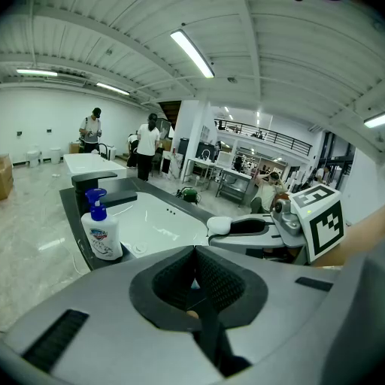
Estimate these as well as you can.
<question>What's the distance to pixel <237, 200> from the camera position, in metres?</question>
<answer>Its depth is about 2.995 m.</answer>
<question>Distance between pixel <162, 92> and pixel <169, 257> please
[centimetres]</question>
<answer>Somewhere around 512.7 cm.</answer>
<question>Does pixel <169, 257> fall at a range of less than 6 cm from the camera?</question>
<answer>no</answer>
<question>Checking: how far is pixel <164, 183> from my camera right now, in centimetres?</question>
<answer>About 312.4 cm.</answer>
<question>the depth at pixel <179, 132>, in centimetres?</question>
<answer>It's 366.7 cm away.</answer>
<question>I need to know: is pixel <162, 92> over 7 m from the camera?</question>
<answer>no</answer>
